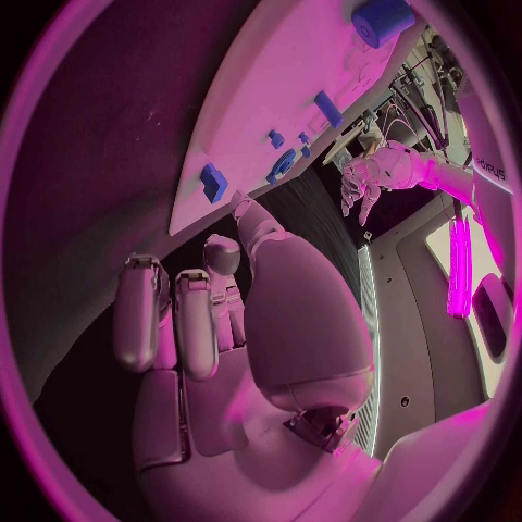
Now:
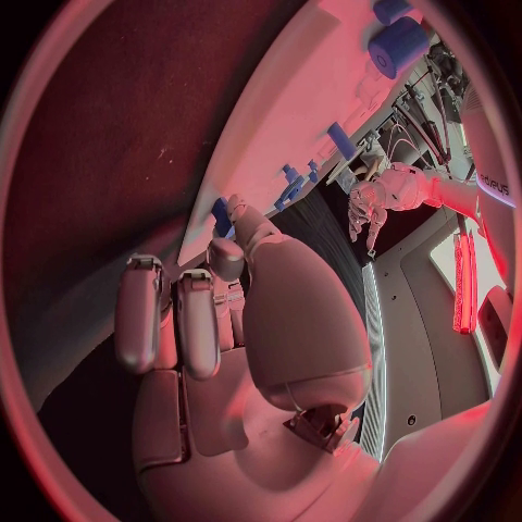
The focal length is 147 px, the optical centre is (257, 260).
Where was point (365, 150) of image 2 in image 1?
[363, 131]
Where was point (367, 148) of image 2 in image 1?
[364, 129]
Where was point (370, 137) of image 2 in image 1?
[368, 118]
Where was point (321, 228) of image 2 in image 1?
[317, 209]
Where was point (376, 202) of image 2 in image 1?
[370, 179]
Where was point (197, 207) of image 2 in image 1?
[185, 171]
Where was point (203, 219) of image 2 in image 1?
[192, 185]
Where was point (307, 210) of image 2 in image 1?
[302, 189]
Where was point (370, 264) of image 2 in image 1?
[365, 247]
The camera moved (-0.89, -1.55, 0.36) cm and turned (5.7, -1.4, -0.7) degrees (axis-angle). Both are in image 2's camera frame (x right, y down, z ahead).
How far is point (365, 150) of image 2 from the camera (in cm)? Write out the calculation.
Match in image 1: (363, 131)
Lens distortion: too large to triangulate
Depth ≈ 122.3 cm
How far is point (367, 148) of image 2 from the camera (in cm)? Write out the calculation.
Match in image 1: (364, 129)
Lens distortion: too large to triangulate
Depth ≈ 115.4 cm
